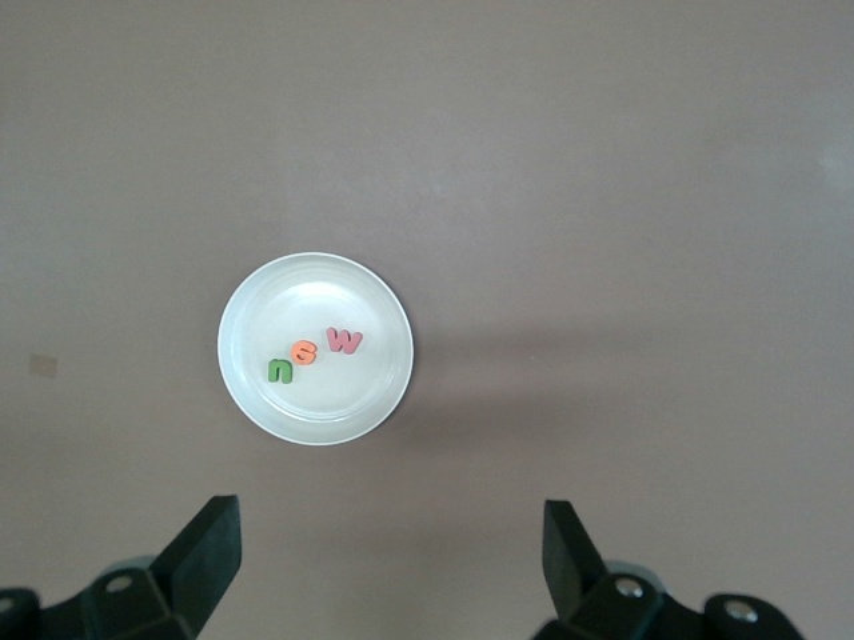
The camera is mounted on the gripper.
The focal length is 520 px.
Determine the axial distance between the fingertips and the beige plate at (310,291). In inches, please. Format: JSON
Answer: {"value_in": 14.9}
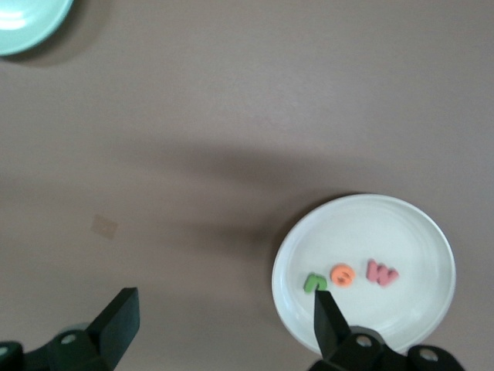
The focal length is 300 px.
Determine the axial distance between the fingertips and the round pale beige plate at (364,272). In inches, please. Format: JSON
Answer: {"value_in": 6.8}
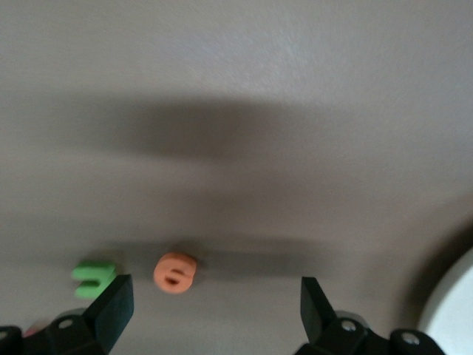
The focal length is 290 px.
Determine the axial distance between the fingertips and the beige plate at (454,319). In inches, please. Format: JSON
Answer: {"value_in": 0.8}
